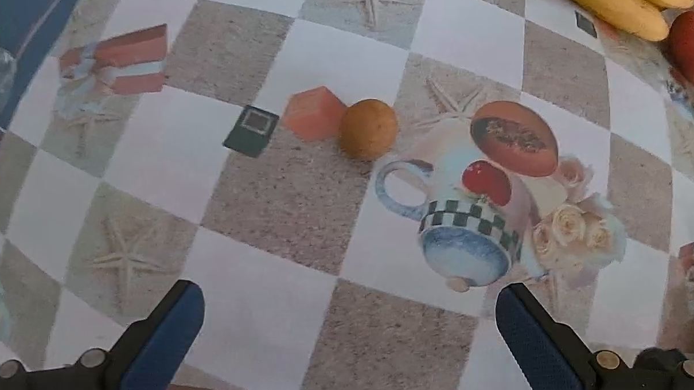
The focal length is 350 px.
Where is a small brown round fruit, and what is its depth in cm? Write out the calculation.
Location: (368, 129)
Edges: (365, 162), (371, 99)
Span in the image = sqrt((371 - 365)**2 + (162 - 99)**2) = 63 px
True span ~ 2.7 cm
Depth = focal length * true span / span in the image = 350 * 2.7 / 63 = 15.0 cm
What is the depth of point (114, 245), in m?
0.14
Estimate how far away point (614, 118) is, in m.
0.18
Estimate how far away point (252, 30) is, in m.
0.18
